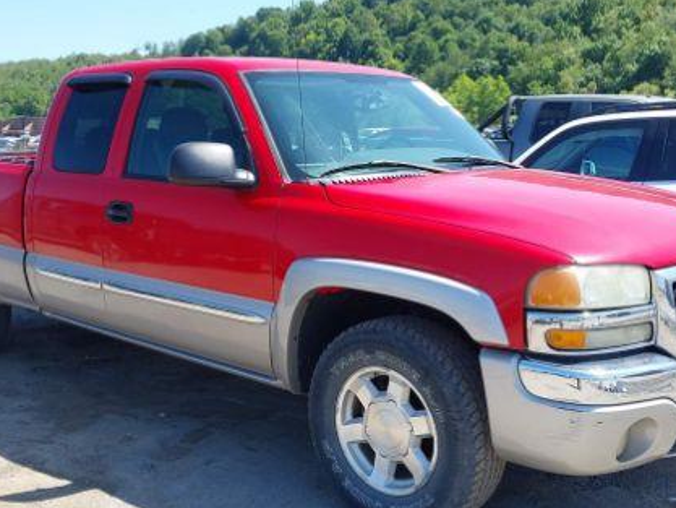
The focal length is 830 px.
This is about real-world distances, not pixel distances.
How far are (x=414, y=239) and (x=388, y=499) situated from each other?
1.06 m

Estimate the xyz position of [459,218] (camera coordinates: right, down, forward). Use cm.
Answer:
(46, -13, 312)

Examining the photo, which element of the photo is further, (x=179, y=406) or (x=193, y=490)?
(x=179, y=406)

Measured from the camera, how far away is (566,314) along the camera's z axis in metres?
2.83

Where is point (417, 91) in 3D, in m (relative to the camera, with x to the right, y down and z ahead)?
(0.44, -0.90, 4.66)

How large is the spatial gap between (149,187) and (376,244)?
57.4 inches

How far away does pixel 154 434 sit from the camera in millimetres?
4440

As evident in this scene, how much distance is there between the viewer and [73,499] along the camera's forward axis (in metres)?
3.69

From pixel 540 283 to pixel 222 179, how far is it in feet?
4.70

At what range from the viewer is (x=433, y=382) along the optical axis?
3.09 meters

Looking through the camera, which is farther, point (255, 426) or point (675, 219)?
point (255, 426)

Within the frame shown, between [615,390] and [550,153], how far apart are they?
14.0 ft

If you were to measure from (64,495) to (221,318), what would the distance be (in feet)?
3.48

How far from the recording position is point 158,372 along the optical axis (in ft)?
18.1

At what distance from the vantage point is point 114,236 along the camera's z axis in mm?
4321

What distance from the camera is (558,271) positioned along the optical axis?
2.83 meters

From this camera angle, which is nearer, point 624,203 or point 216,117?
point 624,203

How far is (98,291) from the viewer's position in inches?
177

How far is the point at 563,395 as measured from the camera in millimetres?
2805

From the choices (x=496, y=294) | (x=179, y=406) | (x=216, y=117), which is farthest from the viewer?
(x=179, y=406)

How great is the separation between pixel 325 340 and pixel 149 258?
3.36 feet

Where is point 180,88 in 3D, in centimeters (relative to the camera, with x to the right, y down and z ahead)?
(-80, -84, 426)

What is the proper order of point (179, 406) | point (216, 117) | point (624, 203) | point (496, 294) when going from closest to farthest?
point (496, 294), point (624, 203), point (216, 117), point (179, 406)
